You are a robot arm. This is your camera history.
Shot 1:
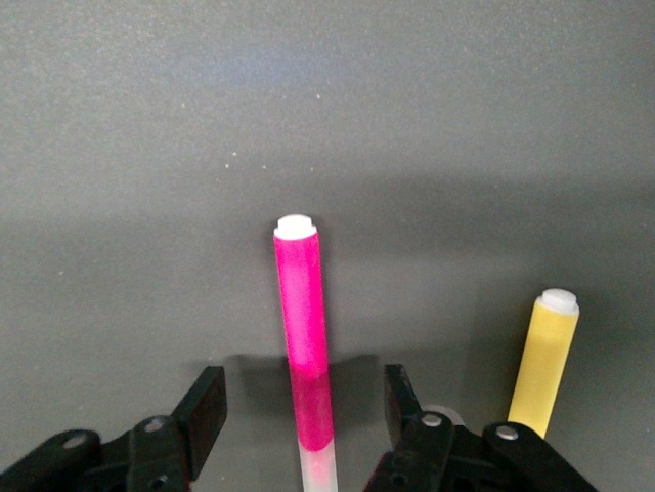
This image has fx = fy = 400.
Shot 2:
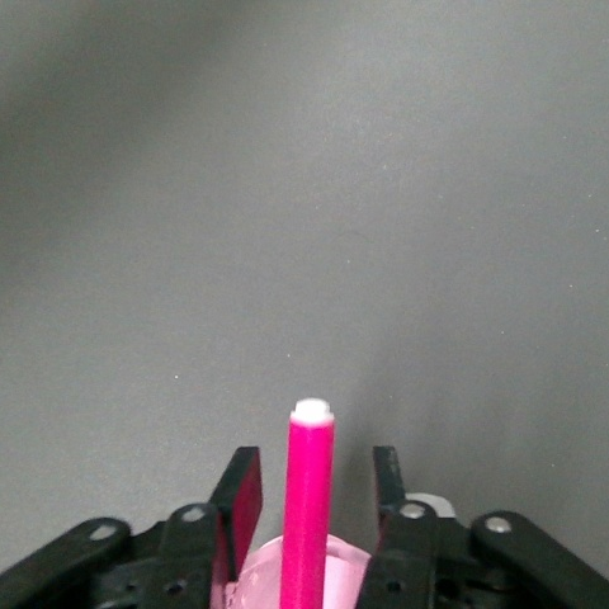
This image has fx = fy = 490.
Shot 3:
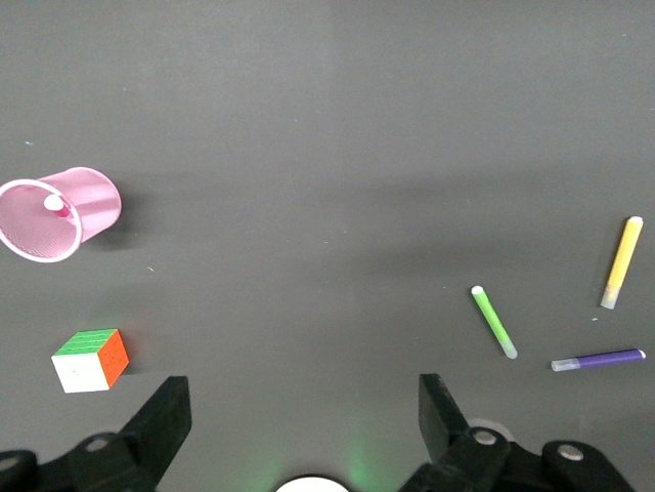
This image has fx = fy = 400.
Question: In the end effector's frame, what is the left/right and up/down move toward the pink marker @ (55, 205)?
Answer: left 266 millimeters, up 87 millimeters

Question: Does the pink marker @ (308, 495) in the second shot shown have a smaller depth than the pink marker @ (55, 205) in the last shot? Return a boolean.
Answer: true

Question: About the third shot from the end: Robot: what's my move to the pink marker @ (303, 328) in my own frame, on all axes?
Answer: left 0 millimeters, up 33 millimeters, back 8 millimeters

